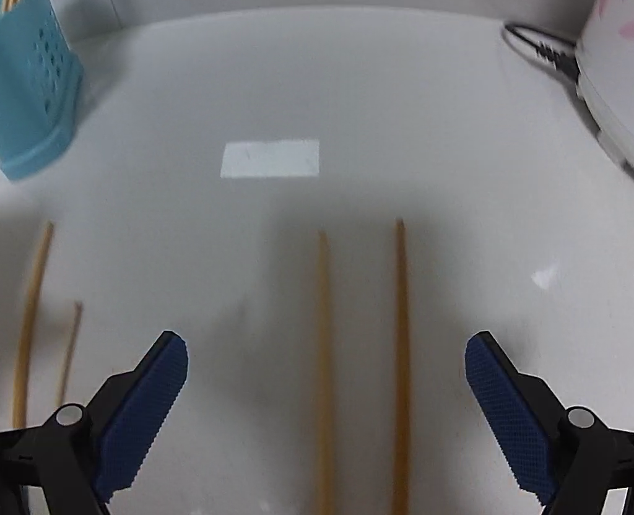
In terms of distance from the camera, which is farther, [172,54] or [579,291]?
[172,54]

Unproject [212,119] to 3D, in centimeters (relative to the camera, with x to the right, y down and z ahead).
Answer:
(-7.8, -10.1, 26.0)

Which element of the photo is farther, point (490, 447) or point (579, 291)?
point (579, 291)

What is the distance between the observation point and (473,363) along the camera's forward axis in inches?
4.23

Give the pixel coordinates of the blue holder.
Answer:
(5, 93)

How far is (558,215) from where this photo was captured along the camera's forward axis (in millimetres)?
218

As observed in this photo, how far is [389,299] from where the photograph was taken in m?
0.198

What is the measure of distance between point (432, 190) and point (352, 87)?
108 mm

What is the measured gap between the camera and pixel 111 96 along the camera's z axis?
0.923ft

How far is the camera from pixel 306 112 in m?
0.259

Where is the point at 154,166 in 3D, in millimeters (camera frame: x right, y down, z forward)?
(-113, -62, 243)

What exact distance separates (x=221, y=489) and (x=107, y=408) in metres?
0.115

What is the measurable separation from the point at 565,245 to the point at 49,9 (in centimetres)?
45.5

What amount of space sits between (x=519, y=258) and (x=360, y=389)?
0.121 m

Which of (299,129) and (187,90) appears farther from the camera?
(187,90)

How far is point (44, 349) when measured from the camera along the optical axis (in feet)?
0.611

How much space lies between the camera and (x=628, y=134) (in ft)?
0.659

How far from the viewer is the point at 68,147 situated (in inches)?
10.12
